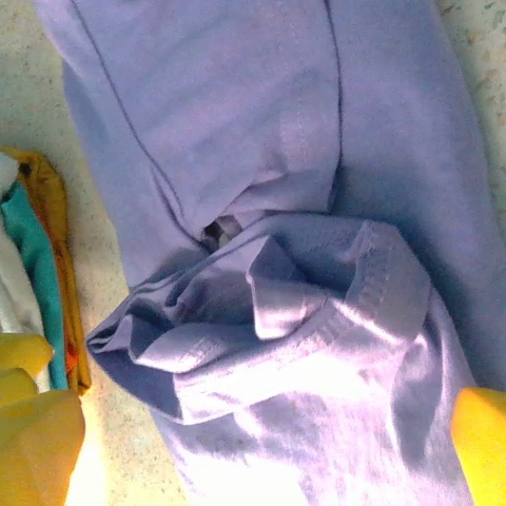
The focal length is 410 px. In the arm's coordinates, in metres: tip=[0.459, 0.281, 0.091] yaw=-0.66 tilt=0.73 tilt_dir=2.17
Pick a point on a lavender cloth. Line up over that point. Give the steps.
Lavender cloth: pixel (297, 364)
Going straight down, the gripper lands at: (355, 346)
Offset right in the picture ≈ -0.018 m
Offset up in the picture ≈ -0.011 m
Picture right, in the arm's axes = (cos(yaw), sin(yaw)) = (cos(-0.66), sin(-0.66)) = (0.790, -0.613)
Picture up, in the arm's axes = (-sin(yaw), cos(yaw)) = (0.613, 0.790)
Move = offset right · picture right + offset up · picture up = -0.018 · (0.790, -0.613) + (-0.011) · (0.613, 0.790) = (-0.021, 0.002) m
Target = tip + move = (0.459, 0.281) + (-0.021, 0.002) = (0.438, 0.283) m
Distance to move = √((-0.021)² + 0.002²) = 0.021 m
Lined up to begin with (within 0.02 m)? 0.021 ≥ 0.02, so no
